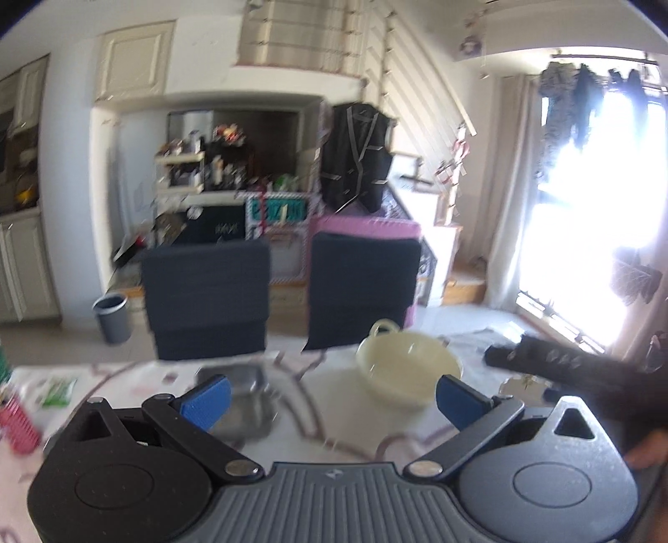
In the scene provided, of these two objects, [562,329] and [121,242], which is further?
[562,329]

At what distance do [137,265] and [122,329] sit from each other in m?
0.540

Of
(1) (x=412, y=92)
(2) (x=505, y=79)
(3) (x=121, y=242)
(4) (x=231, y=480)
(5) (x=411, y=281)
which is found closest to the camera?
(4) (x=231, y=480)

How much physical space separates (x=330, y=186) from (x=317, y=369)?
1.540 meters

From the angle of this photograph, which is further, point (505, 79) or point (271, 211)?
point (505, 79)

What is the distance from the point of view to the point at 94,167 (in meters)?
1.393

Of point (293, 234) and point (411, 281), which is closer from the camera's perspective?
point (411, 281)

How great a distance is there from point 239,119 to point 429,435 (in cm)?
228.3

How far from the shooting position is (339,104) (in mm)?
1620

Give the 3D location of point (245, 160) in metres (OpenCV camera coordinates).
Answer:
(-0.583, -0.967, 1.866)

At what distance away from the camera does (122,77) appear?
1123 millimetres

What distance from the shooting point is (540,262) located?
2.482 m

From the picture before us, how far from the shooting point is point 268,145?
6.742 ft

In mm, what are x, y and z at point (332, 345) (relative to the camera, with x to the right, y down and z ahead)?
(-2, 150, 1169)

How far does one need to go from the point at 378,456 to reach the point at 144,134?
2471mm

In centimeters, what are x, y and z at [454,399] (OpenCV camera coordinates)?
(5.0, 3.9, 11.7)

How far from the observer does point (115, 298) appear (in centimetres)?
170.7

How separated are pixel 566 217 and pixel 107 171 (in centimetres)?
366.5

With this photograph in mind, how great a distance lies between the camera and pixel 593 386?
0.136 metres

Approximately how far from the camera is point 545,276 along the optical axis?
2.447m

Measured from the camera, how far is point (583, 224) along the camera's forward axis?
6.321 feet

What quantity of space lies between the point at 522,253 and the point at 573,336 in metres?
0.909

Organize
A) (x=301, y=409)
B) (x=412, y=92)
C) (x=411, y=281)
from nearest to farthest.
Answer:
(x=301, y=409), (x=411, y=281), (x=412, y=92)
